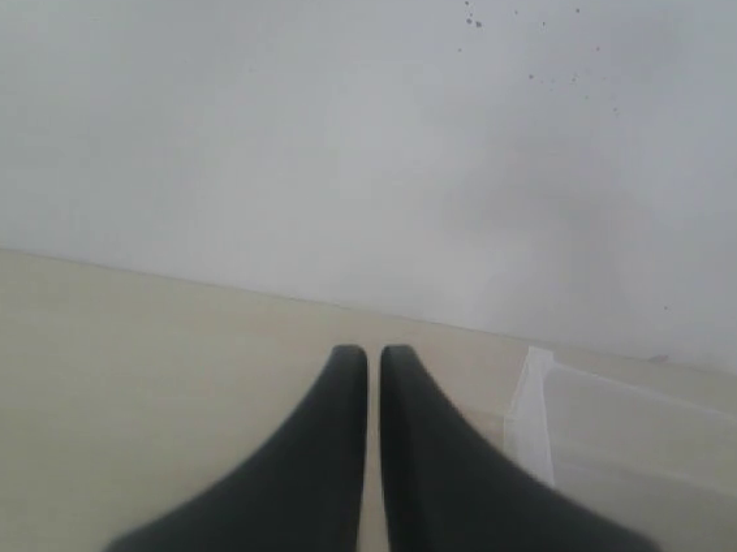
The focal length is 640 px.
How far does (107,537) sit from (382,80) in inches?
16.26

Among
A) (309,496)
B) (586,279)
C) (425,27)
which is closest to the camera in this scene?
(309,496)

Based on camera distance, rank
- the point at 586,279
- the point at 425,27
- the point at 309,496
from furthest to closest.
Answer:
1. the point at 586,279
2. the point at 425,27
3. the point at 309,496

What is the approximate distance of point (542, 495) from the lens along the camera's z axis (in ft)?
0.224

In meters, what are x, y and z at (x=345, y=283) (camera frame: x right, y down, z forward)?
(-0.024, 0.008, 0.683)

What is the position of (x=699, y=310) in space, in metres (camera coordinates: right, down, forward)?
(0.340, 0.035, 0.661)

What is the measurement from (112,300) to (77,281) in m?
0.053

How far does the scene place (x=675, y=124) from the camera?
571mm

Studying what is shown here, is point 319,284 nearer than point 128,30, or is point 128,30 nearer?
point 128,30

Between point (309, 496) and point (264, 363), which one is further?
point (264, 363)

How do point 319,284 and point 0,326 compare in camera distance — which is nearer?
point 0,326

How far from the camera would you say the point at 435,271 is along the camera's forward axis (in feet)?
2.184

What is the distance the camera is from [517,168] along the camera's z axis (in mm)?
604

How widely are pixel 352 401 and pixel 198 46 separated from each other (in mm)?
555

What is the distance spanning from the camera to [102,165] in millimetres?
644

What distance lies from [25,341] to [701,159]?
617 millimetres

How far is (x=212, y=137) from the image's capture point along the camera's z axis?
0.618 metres

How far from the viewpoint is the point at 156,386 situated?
52.6 centimetres

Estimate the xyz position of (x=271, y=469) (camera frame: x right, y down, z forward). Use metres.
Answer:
(-0.011, 0.022, 0.075)

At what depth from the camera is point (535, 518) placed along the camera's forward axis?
63 mm

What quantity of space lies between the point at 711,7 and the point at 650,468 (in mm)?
382

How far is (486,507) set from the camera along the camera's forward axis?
0.066 meters

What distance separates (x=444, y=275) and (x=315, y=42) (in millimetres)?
264
